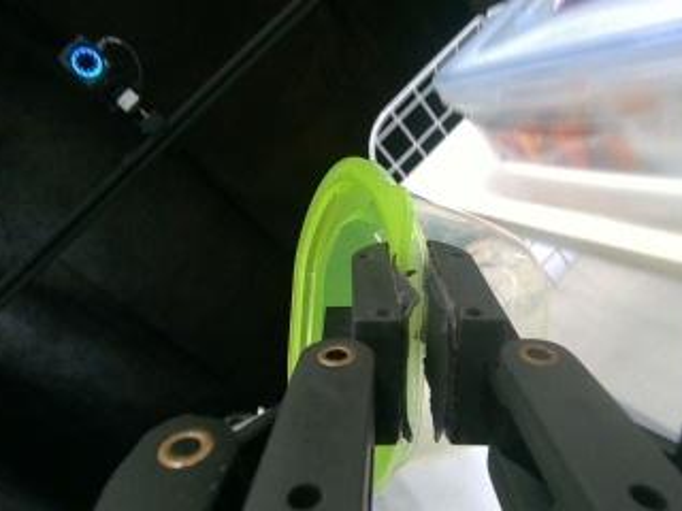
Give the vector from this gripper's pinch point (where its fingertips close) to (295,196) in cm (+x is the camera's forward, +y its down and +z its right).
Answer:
(119.1, -17.0, -14.1)

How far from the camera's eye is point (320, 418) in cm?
6.1

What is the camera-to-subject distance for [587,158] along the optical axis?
210mm

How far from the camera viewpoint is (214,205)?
1238 mm

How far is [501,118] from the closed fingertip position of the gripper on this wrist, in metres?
0.168

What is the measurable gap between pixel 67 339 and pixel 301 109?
82.7 cm

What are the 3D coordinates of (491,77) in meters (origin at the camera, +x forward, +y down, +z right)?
(0.227, -0.089, 0.075)

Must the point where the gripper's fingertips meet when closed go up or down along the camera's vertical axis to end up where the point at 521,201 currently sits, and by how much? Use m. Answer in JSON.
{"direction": "up", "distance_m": 0.036}

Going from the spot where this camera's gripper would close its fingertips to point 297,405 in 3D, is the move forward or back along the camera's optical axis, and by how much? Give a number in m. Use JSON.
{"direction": "back", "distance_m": 0.048}

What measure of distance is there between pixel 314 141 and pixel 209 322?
0.574 meters

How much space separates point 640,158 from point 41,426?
4.716 feet

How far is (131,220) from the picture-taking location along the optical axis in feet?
3.824

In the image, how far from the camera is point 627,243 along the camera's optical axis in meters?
0.174

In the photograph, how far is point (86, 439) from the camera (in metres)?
1.261

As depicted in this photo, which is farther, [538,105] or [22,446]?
[22,446]

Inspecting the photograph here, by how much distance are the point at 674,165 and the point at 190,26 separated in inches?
46.16

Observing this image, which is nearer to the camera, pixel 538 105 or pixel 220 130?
pixel 538 105

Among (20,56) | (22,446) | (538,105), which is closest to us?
(538,105)

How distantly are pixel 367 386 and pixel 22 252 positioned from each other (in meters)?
1.279

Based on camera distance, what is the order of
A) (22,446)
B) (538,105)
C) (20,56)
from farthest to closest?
(22,446), (20,56), (538,105)

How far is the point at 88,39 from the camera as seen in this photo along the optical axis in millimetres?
1054

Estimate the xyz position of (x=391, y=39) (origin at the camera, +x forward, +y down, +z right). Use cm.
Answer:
(126.4, -59.5, 13.9)

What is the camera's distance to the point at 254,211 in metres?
1.279

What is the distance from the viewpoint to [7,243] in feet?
3.598

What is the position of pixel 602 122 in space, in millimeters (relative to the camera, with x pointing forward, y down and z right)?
(185, -55, 108)

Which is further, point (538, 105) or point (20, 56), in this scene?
point (20, 56)

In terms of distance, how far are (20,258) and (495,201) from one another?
3.902 ft
